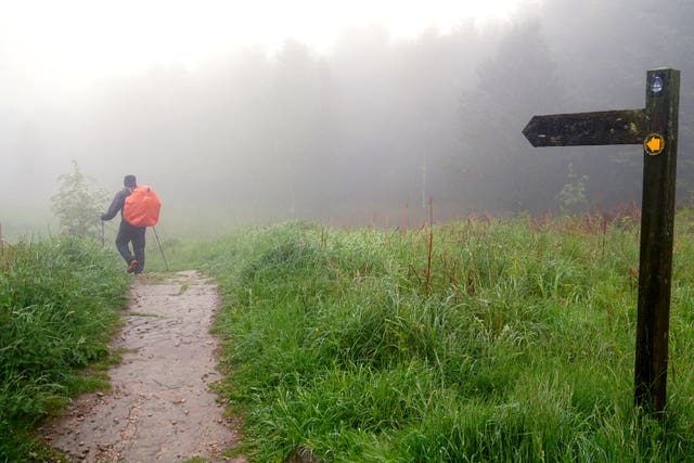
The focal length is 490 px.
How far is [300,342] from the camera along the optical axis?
4555 millimetres

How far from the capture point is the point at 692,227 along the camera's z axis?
10.7 meters

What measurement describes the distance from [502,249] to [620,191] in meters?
29.3

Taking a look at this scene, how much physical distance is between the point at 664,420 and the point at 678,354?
1325mm

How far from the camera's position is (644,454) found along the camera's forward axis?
8.11 feet

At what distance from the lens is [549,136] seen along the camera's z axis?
301 cm

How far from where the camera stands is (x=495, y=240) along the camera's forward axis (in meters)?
6.82

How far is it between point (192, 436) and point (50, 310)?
222cm

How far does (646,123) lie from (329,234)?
20.8 feet

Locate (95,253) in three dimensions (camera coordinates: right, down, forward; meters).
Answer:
(-4.45, 0.38, 8.65)

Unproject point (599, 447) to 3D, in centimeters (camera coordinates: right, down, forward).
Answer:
(126, 108, 245)

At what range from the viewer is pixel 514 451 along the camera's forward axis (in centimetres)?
254

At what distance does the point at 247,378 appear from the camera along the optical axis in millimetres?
4355

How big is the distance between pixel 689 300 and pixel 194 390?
483 cm

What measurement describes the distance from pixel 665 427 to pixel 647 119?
170 cm

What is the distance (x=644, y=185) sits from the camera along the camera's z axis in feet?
8.57

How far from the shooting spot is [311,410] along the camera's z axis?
339 centimetres

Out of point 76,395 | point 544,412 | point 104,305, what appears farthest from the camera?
point 104,305

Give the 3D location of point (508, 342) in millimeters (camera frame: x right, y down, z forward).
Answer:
(1287, 884, 3898)

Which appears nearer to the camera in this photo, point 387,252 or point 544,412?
point 544,412

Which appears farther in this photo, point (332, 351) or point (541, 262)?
point (541, 262)

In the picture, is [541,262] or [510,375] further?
[541,262]

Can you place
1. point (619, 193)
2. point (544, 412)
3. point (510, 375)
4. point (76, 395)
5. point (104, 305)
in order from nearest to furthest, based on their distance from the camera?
point (544, 412) → point (510, 375) → point (76, 395) → point (104, 305) → point (619, 193)
